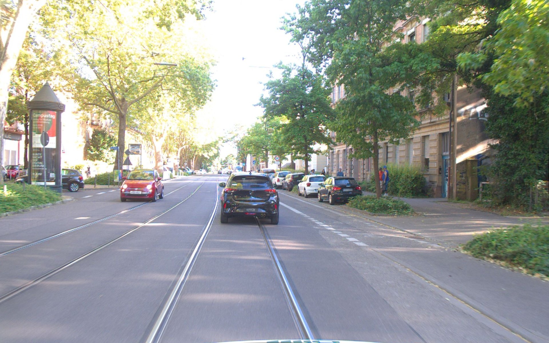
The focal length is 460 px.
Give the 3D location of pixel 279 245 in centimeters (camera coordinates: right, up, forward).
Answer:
(2, -154, 970)

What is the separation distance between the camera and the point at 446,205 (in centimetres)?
2115

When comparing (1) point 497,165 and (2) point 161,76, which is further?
(2) point 161,76

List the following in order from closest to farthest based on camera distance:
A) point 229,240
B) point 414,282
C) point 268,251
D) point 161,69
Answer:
point 414,282, point 268,251, point 229,240, point 161,69

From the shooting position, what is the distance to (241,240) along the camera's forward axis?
10270mm

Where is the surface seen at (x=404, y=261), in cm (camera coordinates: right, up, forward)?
(222, -156, 819)

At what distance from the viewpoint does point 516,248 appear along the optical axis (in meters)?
8.34

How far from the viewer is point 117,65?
3449 cm

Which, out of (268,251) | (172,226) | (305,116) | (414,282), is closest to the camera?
(414,282)

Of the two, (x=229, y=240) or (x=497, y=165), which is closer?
(x=229, y=240)

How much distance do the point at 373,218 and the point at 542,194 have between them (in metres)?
7.26

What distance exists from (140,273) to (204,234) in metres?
4.36

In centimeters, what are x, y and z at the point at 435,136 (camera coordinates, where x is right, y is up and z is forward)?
(907, 179, 2669)

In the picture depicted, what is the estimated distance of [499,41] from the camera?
8.18 m

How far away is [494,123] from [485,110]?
145 cm

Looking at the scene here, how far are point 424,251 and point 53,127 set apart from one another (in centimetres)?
1927

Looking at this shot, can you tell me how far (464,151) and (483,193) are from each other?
9.50 ft

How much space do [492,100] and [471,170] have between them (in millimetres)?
6646

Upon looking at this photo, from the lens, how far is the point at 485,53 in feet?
26.8

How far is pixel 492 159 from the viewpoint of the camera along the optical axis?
20.2 meters

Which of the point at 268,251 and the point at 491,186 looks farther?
the point at 491,186

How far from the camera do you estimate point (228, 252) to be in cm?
860

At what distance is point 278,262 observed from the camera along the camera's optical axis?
7.96m
